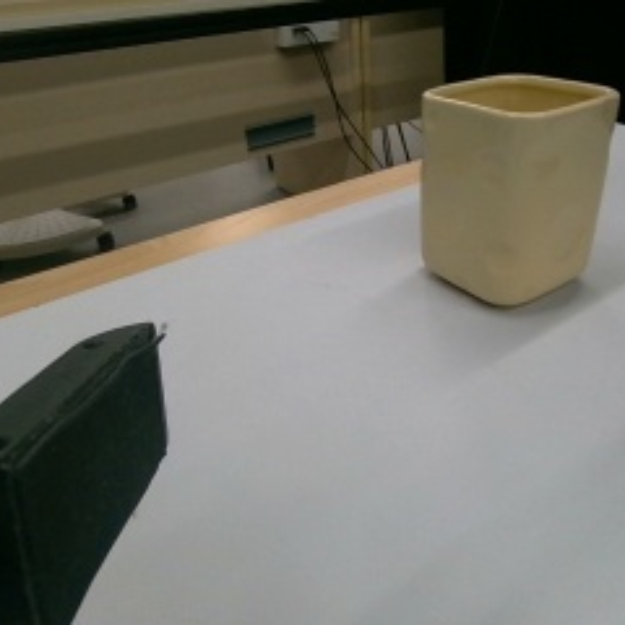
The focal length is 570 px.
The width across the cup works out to ten centimetres.
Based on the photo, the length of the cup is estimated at fourteen centimetres.
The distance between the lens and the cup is twenty-seven centimetres.
